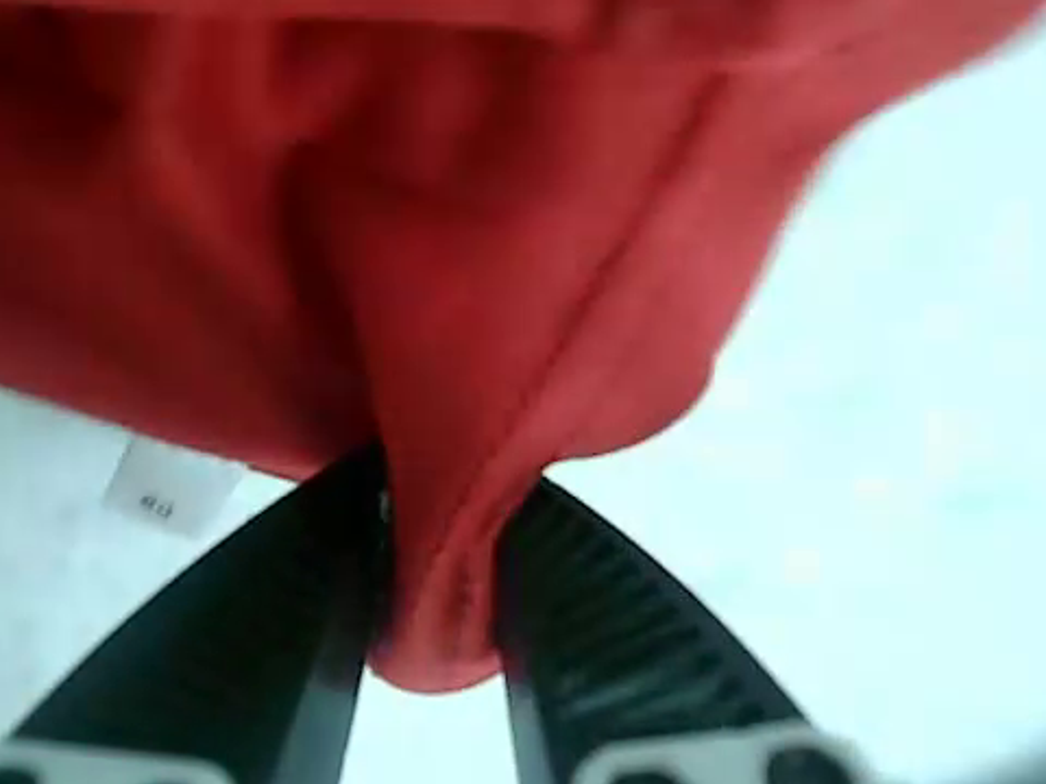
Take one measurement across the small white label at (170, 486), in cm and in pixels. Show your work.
True span: about 1.7 cm
Opposite edges: (117, 469), (222, 504)
Span in the image = sqrt((222 - 117)^2 + (504 - 469)^2) = 111 px
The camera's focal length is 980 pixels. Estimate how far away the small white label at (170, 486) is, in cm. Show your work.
Depth = focal length * true span / span in the image = 980 * 1.7 / 111 = 15.0 cm
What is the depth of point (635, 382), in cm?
13.4
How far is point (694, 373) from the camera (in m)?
0.136
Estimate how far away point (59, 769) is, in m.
0.073
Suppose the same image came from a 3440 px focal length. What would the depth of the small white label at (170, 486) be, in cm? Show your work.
Depth = focal length * true span / span in the image = 3440 * 1.7 / 111 = 52.7 cm
